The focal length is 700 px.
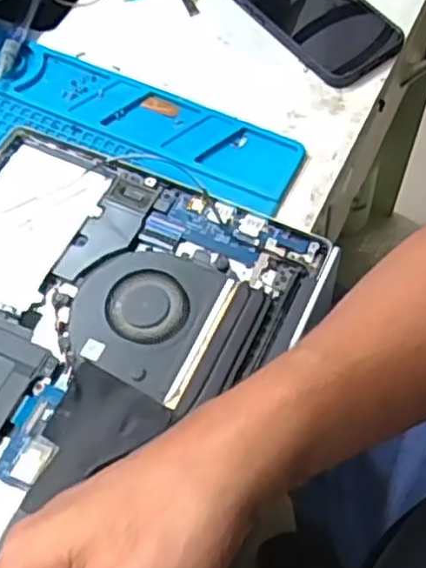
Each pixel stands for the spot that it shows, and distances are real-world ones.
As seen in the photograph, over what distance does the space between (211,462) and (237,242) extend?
182mm

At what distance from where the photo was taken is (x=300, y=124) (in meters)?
0.479

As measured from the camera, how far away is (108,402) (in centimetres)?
38.0

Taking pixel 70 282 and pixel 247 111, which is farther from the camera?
pixel 247 111

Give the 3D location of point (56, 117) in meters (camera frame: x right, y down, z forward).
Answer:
(-0.106, -0.115, 0.490)

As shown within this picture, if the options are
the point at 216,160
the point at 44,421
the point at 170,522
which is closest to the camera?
the point at 170,522

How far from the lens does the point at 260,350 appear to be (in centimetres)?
39.9

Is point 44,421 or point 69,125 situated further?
point 69,125

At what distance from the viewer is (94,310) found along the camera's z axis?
1.344ft

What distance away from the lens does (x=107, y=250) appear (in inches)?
16.95

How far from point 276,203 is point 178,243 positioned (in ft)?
0.224

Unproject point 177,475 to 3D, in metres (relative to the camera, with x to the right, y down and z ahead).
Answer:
(-0.012, 0.072, 0.272)

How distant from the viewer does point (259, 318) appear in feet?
1.330

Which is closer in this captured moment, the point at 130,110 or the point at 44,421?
the point at 44,421

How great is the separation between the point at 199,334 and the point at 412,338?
0.429 ft

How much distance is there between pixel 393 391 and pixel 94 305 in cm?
18.1

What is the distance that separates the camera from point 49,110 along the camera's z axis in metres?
0.493

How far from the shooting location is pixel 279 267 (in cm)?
41.8

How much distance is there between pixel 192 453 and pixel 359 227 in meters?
1.010

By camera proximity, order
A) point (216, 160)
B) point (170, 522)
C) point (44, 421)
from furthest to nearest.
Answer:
point (216, 160) → point (44, 421) → point (170, 522)

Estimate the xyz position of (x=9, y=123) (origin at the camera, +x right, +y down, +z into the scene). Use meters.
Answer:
(-0.138, -0.111, 0.495)

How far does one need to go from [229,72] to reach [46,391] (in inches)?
10.11

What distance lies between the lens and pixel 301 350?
0.311m
